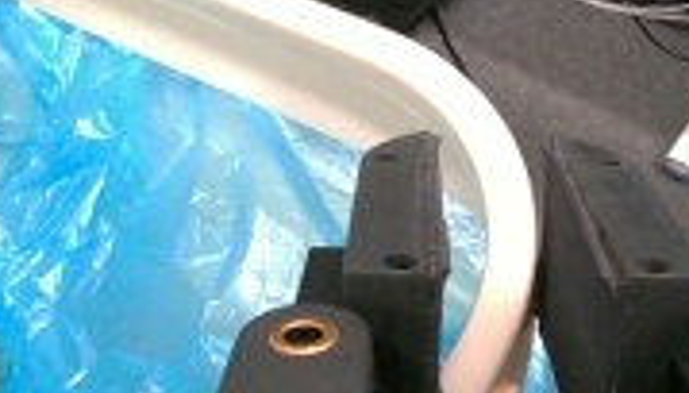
1. Along the viewing direction, how far away is the spot at pixel (352, 367)? No need to be exact. Reply in plain English.
From the lens, the spot at pixel (352, 367) is about 0.07 m away.
2. How far from the camera would you say the spot at pixel (583, 298) is? No need to be exact. Reply in plain English.
The depth of the spot at pixel (583, 298) is 0.08 m.
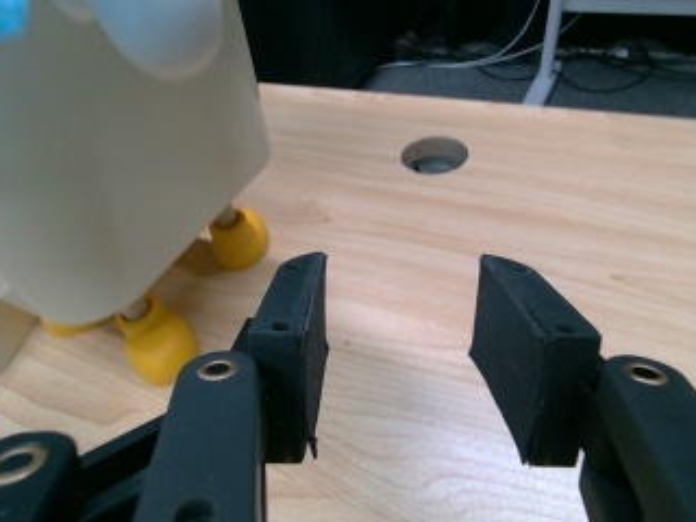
3. Along the viewing direction, how far away is the spot at pixel (329, 329)? No need to be exact. Reply in plain English.
From the lens, the spot at pixel (329, 329) is about 0.26 m away.
4. How far from the camera would you say the spot at pixel (22, 331) is? No need to be exact. Reply in plain English.
The depth of the spot at pixel (22, 331) is 0.28 m.
